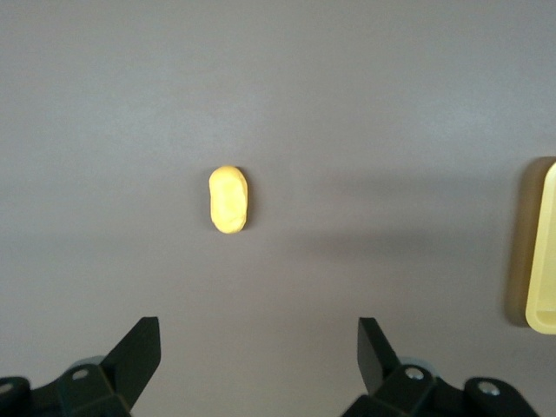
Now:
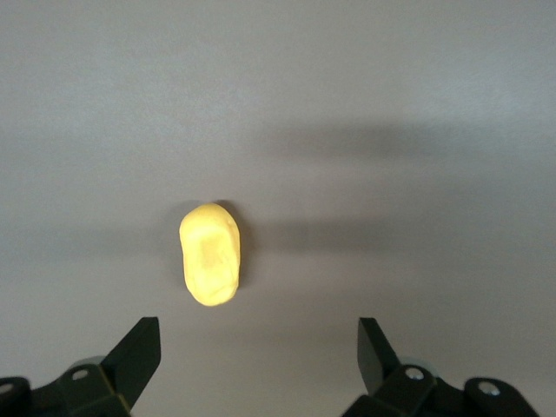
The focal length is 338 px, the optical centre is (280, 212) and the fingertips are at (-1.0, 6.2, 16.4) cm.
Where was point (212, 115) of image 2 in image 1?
[231, 110]
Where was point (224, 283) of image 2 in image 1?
[237, 215]
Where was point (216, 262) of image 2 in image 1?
[232, 200]
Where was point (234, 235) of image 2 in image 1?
[244, 185]
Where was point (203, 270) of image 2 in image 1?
[223, 205]
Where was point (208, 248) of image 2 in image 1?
[228, 190]
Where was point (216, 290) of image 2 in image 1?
[231, 219]
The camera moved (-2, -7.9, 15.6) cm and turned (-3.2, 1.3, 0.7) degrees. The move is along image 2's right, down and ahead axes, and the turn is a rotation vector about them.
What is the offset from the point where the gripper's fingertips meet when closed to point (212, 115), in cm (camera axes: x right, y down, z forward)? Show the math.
Same point in image 1: (231, 110)
Lens distortion: small
With the camera's turn undone = (231, 110) rotated by (3.2, -1.3, -0.7) degrees = (221, 89)
Parallax in y = 89 - 115 = -26 px
Pixels from centre = 89 - 212 = -123 px
Depth = (focal length * move down - pixels from centre * move ahead) / parallax = (338 * (-7.9) - (-123) * 15.6) / (-26) = (-2670.2 - (-1918.8)) / (-26) = -751.4 / (-26) = 28.9 cm
Right of the camera = (x - centre x) * depth / focal length = (212 - 280) * 28.9 / 338 = -5.8 cm
Down from the camera = (y - centre y) * depth / focal length = (115 - 212) * 28.9 / 338 = -8.3 cm
From the fingertips = (right, down, depth) - fingertips = (-5.8, -8.3, 28.9) - (-1.0, 6.2, 16.4) = (-4.8, -14.5, 12.5) cm
Is that point where the fingertips would close? no
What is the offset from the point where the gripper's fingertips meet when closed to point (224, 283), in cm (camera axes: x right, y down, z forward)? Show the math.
Same point in image 1: (237, 215)
Lens distortion: small
With the camera's turn undone = (237, 215) rotated by (3.2, -1.3, -0.7) degrees = (229, 197)
Parallax in y = 197 - 283 = -86 px
Pixels from centre = 197 - 212 = -15 px
Depth = (focal length * move down - pixels from centre * move ahead) / parallax = (338 * (-7.9) - (-15) * 15.6) / (-86) = (-2670.2 - (-234)) / (-86) = -2436.2 / (-86) = 28.3 cm
Right of the camera = (x - centre x) * depth / focal length = (224 - 280) * 28.3 / 338 = -4.7 cm
Down from the camera = (y - centre y) * depth / focal length = (283 - 212) * 28.3 / 338 = 5.9 cm
From the fingertips = (right, down, depth) - fingertips = (-4.7, 5.9, 28.3) - (-1.0, 6.2, 16.4) = (-3.7, -0.3, 11.9) cm
Is that point where the fingertips would close? no
